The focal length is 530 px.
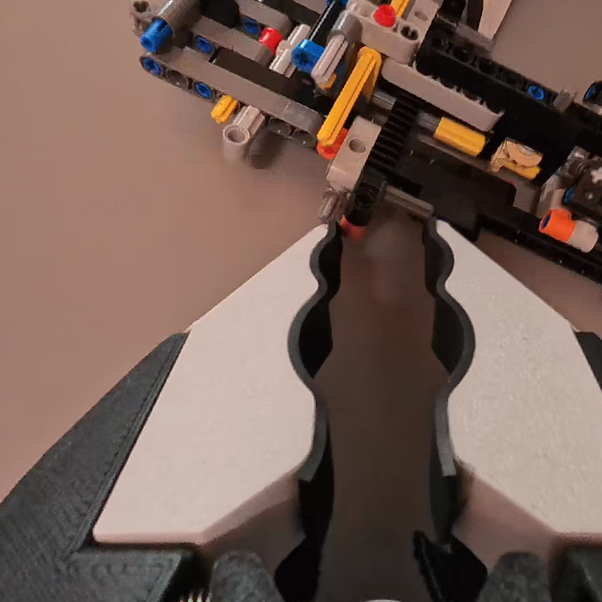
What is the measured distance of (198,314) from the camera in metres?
0.169

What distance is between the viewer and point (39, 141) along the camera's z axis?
18.3 centimetres

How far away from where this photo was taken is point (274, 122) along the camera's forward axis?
166mm

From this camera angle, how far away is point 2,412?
0.163 meters

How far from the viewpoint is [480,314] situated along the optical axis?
9.4 centimetres

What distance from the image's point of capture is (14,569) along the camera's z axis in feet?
0.218

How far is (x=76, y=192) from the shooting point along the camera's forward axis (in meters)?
0.179

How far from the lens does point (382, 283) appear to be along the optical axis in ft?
0.564
